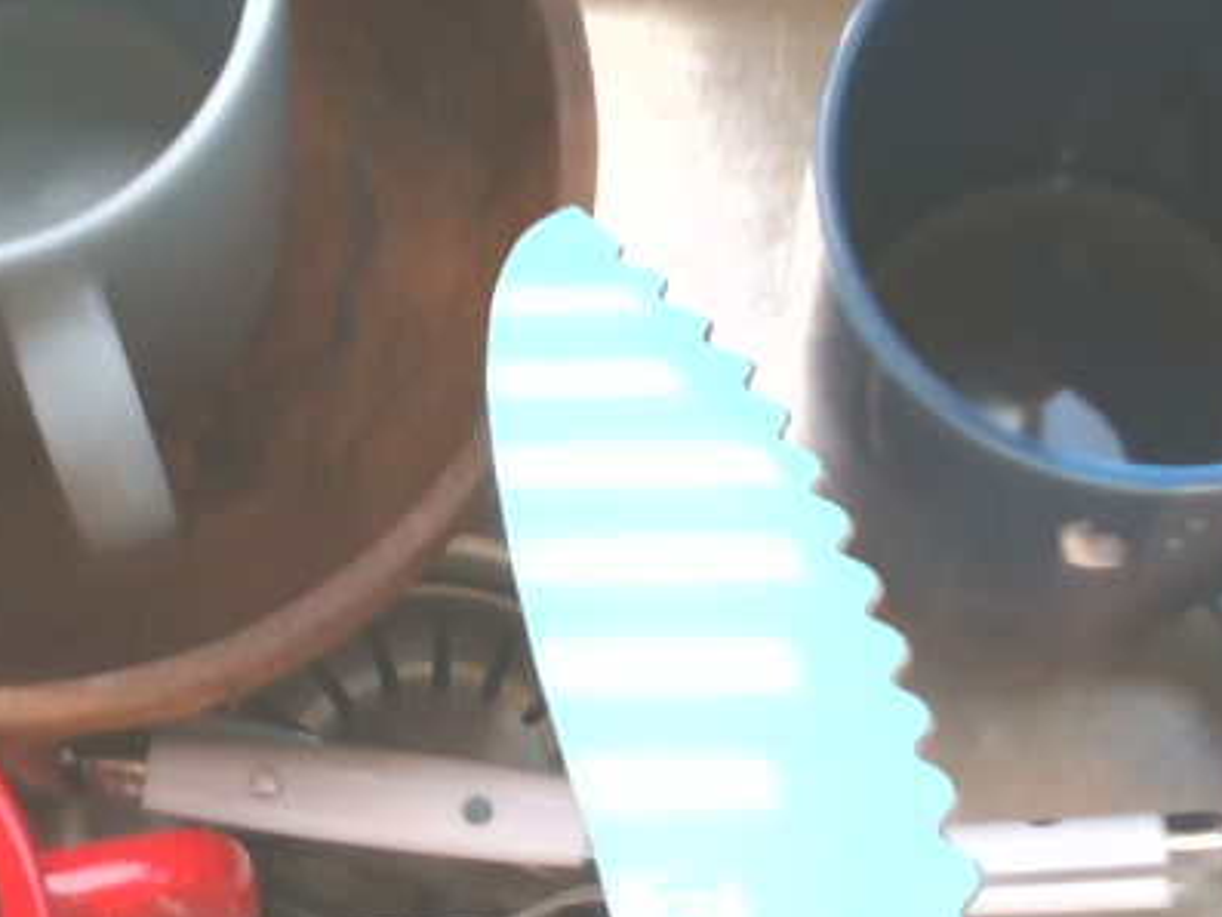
the white handle at pixel x=63, y=333 grip opening	1.3 cm.
camera-to-white handle at pixel x=63, y=333 distance	23.5 cm.
the white handle at pixel x=63, y=333 longest visible dimension	3.5 cm.
